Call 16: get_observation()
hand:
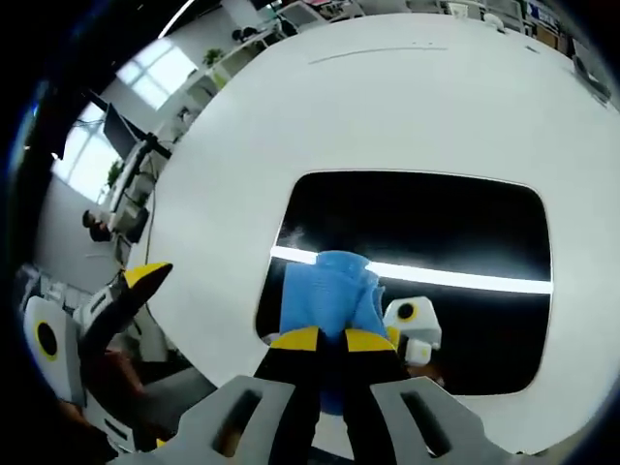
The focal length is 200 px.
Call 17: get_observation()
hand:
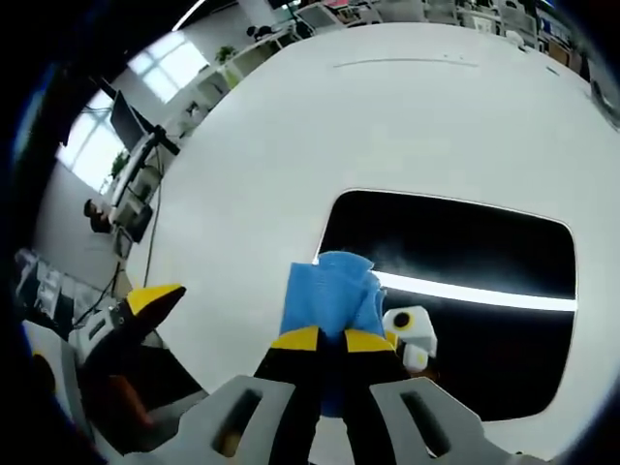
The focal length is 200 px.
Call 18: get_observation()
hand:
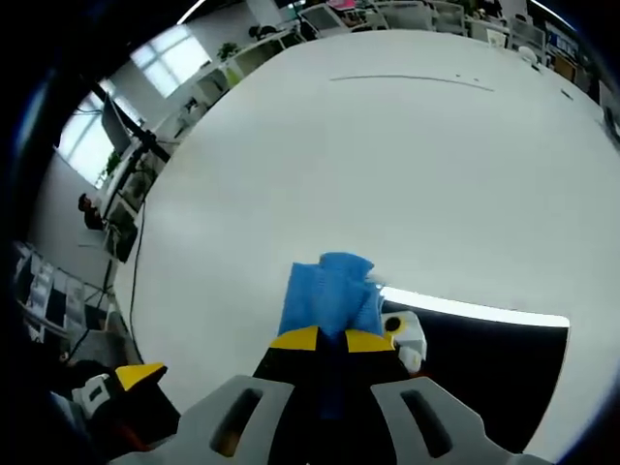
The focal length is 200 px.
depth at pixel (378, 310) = 11.2cm
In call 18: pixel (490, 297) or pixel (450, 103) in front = pixel (490, 297)
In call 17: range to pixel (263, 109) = 33.1cm
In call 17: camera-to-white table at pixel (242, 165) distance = 26.7cm
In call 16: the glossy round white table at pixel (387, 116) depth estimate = 18.9cm
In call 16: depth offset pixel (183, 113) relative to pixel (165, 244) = 287.6cm
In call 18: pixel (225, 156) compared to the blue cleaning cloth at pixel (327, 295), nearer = the blue cleaning cloth at pixel (327, 295)
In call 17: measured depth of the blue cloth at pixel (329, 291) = 10.7cm
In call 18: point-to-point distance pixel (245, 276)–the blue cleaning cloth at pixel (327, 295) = 10.3cm
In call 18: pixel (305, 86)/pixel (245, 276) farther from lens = pixel (305, 86)
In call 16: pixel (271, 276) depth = 16.7cm
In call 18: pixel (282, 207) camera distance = 19.8cm
